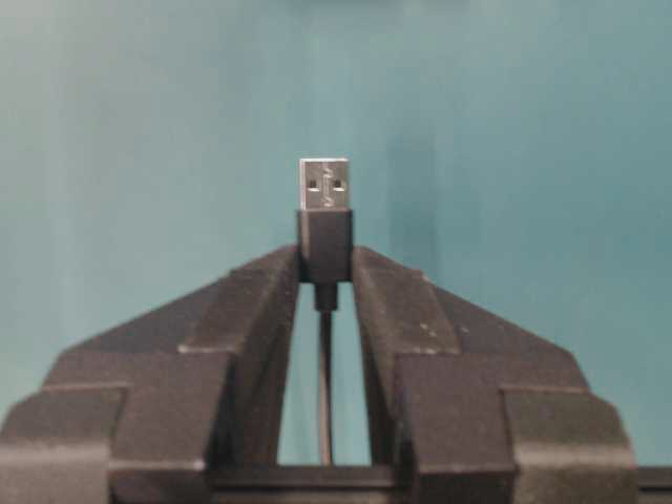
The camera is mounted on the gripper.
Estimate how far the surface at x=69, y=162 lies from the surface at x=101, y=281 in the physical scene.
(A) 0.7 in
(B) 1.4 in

B

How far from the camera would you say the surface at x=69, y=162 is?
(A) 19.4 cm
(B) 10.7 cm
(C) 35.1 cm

A

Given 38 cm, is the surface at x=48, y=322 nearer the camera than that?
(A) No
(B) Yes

B

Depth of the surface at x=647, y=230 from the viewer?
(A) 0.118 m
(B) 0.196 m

B

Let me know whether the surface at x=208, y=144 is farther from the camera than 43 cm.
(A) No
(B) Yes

A

